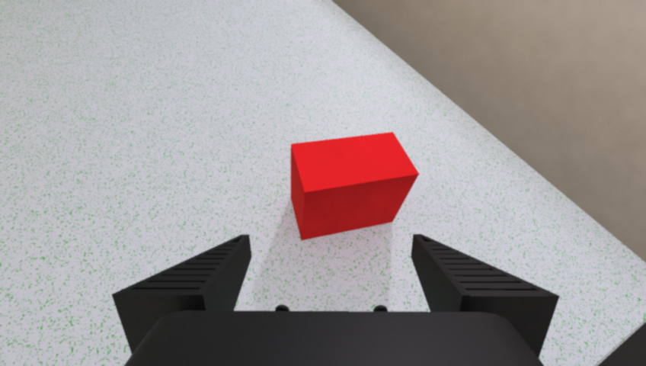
Query: How far away from the viewer does the block @ (348, 183) sit, in mm?
Result: Approximately 186 mm.
Query: The point at (602, 168) vs the point at (493, 206): how much deeper into the scene is the first, in mm?
Result: Approximately 212 mm.
Query: Find out if the point at (544, 78) is farther than 330 mm from the camera
Result: Yes.
Query: Between the point at (529, 220) and the point at (606, 221), how much farther out is the latter, in mm?
Result: Approximately 234 mm.
Query: From this vantage point, how far off is the point at (107, 24), in mm?
Result: Approximately 426 mm.
Query: i need the depth for the point at (463, 54)
In mm, please.
Result: Approximately 655 mm.
